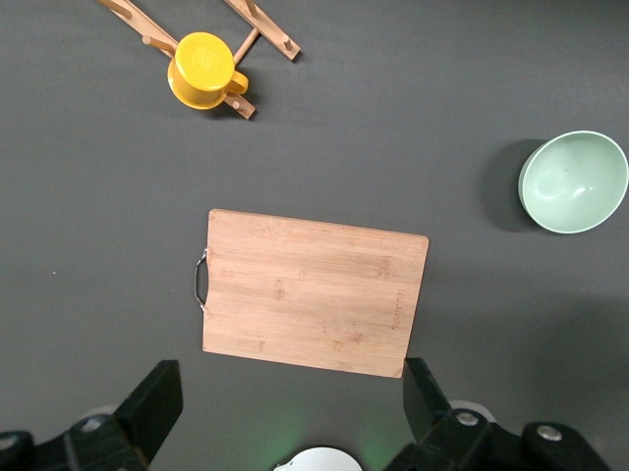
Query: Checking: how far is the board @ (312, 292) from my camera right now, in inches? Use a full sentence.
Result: The camera sees the board @ (312, 292) at a depth of 23.2 in.
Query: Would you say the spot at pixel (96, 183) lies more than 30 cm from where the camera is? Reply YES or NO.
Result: YES.
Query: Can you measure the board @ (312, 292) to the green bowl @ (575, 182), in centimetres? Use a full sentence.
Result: Measured point to point, the board @ (312, 292) and the green bowl @ (575, 182) are 41.0 cm apart.
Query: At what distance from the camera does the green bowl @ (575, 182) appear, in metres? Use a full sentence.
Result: Seen from the camera, the green bowl @ (575, 182) lies at a depth of 0.532 m.
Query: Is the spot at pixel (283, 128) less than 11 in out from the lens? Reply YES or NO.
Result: NO.
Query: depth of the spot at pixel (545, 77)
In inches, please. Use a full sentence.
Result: The spot at pixel (545, 77) sits 20.2 in from the camera.
